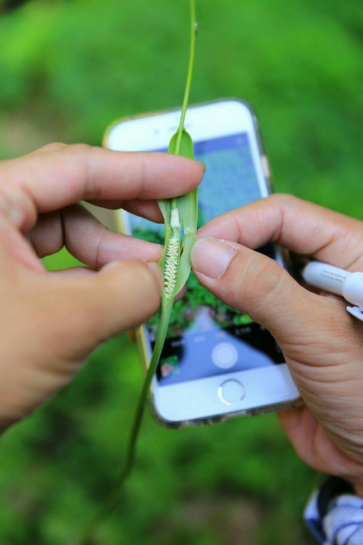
I'd like the distance from the camera to the phone screen at (199, 309). No need to be exact. Reply in plain English.
It's roughly 308mm from the lens.
What's the range from the camera to the spot at pixel (309, 143)? No need to be exact. Reply in plain English.
403mm from the camera.
Length of the straight line joining the smartphone at (200, 320) and the phone screen at (199, 309)? No need to be exact. Reply in plain English.
About 5mm.
Find the depth of the smartphone at (200, 320). No need to be exact. Reply in plain English.
Depth: 308mm.
